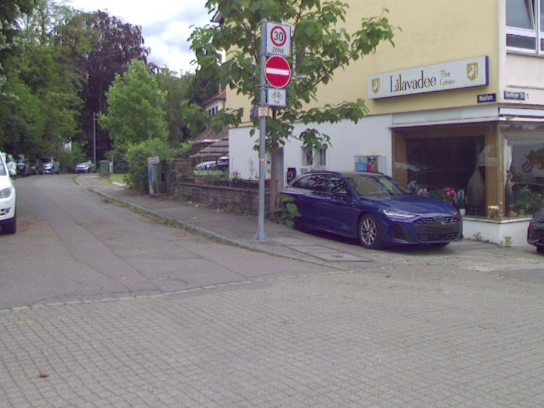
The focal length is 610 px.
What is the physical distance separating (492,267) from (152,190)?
1380cm

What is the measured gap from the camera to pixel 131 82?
142 feet

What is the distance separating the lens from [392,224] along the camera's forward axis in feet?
37.5

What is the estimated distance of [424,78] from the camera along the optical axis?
47.8 ft

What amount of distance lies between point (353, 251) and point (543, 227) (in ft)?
13.7

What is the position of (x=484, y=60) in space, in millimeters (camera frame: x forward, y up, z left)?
(13215, 2971, -4503)

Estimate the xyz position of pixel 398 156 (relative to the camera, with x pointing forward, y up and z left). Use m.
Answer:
(15.78, 1.18, -3.19)

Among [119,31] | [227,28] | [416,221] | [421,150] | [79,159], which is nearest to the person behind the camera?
[416,221]

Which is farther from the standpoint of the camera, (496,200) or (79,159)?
(79,159)

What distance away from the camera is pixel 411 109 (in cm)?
1524

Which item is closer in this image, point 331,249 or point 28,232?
point 331,249

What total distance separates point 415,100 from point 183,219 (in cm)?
630

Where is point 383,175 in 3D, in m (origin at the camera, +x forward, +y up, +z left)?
(13.42, 0.61, -2.39)

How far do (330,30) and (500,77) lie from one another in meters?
3.86

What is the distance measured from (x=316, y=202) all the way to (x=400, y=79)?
3984mm

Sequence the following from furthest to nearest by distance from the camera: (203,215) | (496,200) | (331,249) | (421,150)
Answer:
(421,150)
(203,215)
(496,200)
(331,249)

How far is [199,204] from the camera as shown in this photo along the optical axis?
17.2 meters

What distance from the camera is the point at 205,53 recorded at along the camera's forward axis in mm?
14457

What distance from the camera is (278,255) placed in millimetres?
9752

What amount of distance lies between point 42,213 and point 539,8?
1418 centimetres

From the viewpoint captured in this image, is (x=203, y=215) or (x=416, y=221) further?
(x=203, y=215)

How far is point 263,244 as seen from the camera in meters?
10.6

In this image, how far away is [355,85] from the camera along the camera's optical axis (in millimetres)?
16714
